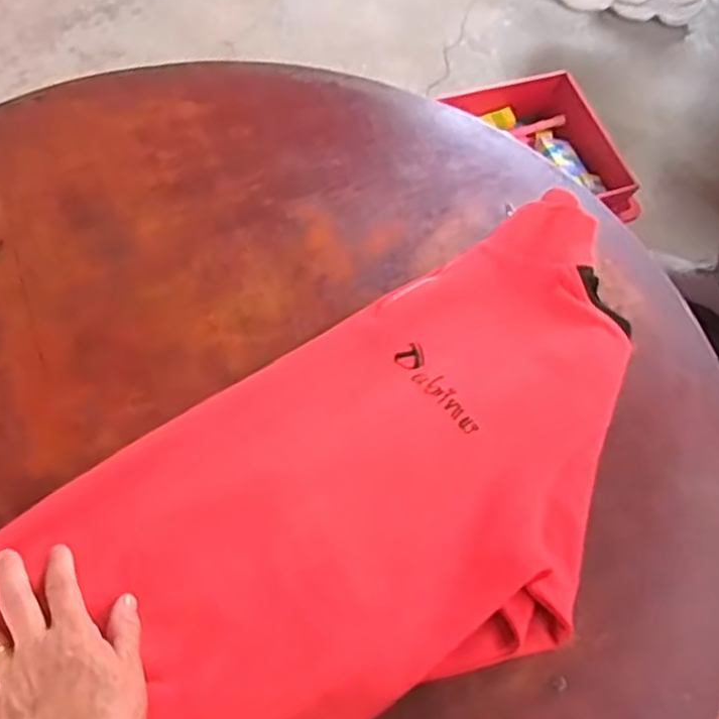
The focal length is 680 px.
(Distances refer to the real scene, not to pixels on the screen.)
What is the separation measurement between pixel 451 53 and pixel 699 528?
138.5cm

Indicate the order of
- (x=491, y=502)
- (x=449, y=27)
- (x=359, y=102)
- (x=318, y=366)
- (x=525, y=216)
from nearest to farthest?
1. (x=491, y=502)
2. (x=318, y=366)
3. (x=525, y=216)
4. (x=359, y=102)
5. (x=449, y=27)

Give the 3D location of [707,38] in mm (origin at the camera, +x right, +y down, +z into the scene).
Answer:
(804, -744, 1723)

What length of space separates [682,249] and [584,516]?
1101mm

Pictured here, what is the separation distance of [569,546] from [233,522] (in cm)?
23.7

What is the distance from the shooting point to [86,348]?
54.3 cm

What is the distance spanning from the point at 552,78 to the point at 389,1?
0.634m

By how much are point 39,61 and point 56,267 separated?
1.131m

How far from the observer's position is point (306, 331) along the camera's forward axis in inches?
23.07

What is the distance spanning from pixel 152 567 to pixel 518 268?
15.54 inches

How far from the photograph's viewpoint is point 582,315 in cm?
60.7

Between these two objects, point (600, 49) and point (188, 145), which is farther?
point (600, 49)

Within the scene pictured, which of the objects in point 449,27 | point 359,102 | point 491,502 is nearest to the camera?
point 491,502

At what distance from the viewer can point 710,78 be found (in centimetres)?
170.0

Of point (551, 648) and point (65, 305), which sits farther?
point (65, 305)

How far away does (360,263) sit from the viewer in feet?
2.077

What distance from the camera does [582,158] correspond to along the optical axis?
1.262 m

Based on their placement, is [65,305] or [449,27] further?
[449,27]

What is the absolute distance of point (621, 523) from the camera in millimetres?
534

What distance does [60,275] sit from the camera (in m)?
0.576

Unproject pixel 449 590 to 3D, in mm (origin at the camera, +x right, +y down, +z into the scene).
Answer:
(60, 158, 465)

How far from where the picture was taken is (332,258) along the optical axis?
63.3cm

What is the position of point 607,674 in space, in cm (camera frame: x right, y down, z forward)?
(16.6, 21.2, 46.5)
